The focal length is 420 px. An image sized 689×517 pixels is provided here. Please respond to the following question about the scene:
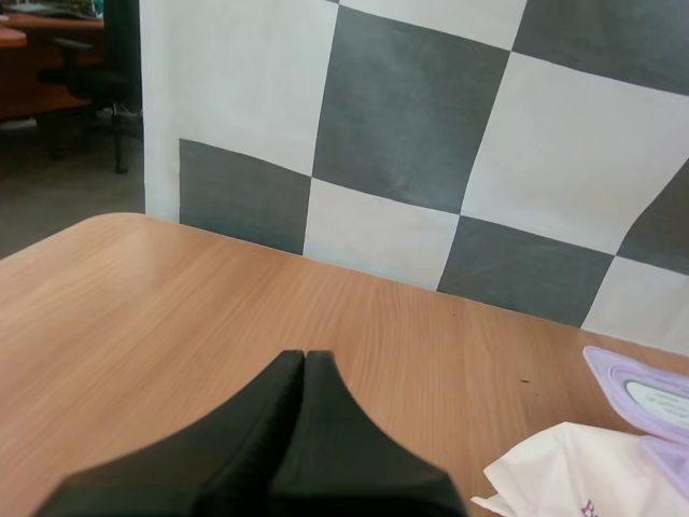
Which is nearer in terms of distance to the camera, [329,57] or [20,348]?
[20,348]

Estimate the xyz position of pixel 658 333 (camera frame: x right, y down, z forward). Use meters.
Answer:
(0.313, 0.077, 0.424)

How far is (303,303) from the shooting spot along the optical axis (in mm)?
390

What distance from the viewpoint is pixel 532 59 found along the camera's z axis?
0.336 metres

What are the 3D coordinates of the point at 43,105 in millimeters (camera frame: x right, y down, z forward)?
(-1900, -941, 2551)

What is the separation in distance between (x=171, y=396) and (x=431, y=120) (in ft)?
1.020

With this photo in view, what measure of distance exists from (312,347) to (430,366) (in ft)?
0.320

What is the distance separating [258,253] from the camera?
456mm

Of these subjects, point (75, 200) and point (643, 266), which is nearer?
point (643, 266)

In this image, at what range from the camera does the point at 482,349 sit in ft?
1.233

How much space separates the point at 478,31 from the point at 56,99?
3091 millimetres

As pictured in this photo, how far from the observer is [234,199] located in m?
0.467

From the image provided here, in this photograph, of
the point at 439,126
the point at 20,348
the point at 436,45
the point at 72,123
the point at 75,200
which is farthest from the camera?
the point at 72,123

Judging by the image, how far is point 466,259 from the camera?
0.434 meters

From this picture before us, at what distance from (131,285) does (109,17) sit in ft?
8.624

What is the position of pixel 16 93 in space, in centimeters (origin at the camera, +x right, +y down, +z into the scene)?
(-193.2, -94.9, 239.0)

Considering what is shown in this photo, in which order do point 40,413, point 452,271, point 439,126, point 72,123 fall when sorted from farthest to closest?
point 72,123 → point 452,271 → point 439,126 → point 40,413

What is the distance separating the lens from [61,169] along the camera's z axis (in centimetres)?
231.0

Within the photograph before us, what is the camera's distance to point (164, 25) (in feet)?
1.307

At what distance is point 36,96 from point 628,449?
3.236m

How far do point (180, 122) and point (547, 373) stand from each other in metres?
0.437

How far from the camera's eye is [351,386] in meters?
0.309

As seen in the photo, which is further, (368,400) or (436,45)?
(436,45)
